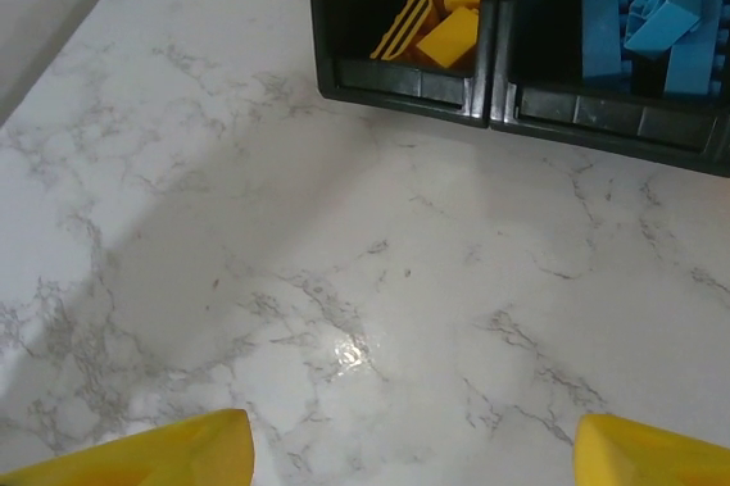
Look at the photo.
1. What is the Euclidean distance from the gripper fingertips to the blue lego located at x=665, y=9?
0.24 m.
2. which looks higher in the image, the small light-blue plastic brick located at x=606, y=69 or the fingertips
The small light-blue plastic brick located at x=606, y=69.
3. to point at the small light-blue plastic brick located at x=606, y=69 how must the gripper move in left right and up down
0.10 m to the right / 0.05 m up.
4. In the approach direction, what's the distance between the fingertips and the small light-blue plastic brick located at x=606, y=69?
0.20 m.
